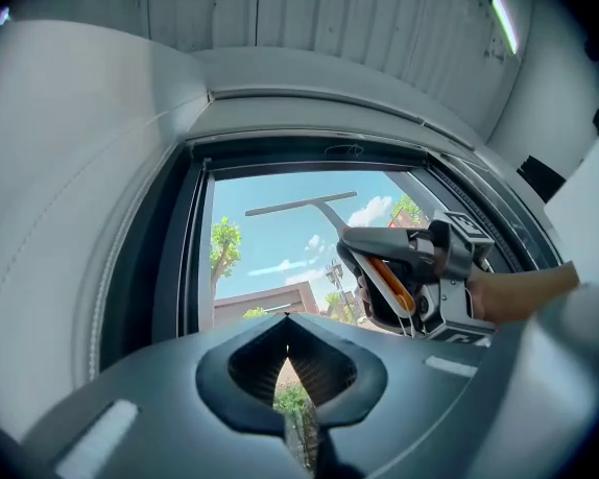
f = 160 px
[INFO] camera depth of pixel (392, 243): 15.2 cm
[INFO] farther object (pixel (368, 231) | pixel (254, 333)): pixel (368, 231)
[INFO] pixel (349, 100) distance from lens: 82.2 cm
[INFO] pixel (418, 333) camera range: 13.1 cm
[INFO] estimated depth of pixel (375, 306): 16.3 cm
[INFO] pixel (430, 247) camera distance: 14.7 cm
[INFO] 3D dist pixel (418, 333) to pixel (368, 231): 12.3 cm
